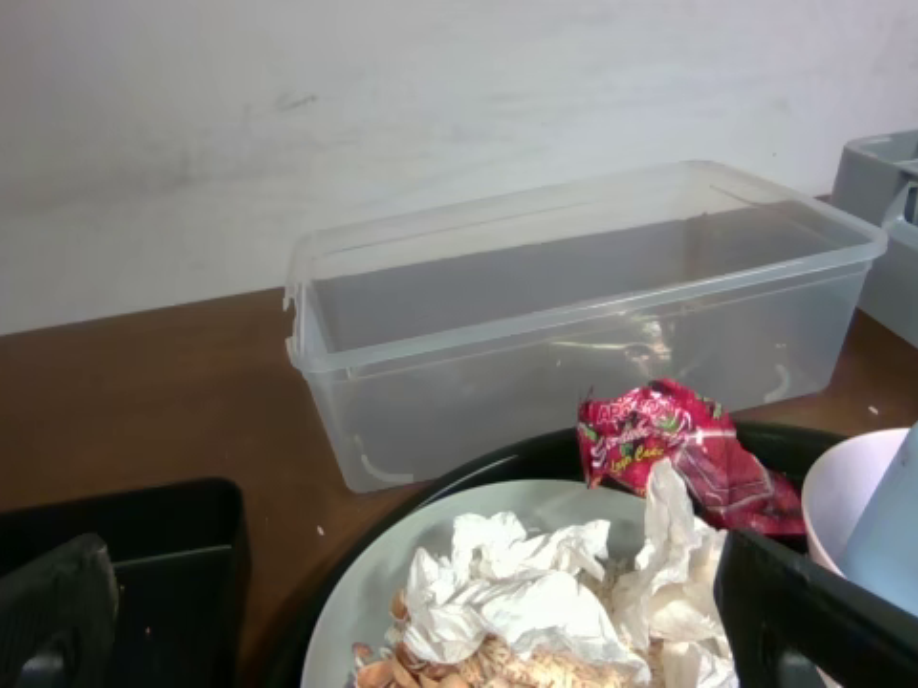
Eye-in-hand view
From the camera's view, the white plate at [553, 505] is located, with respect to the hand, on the right.
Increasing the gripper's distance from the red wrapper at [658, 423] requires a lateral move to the left.
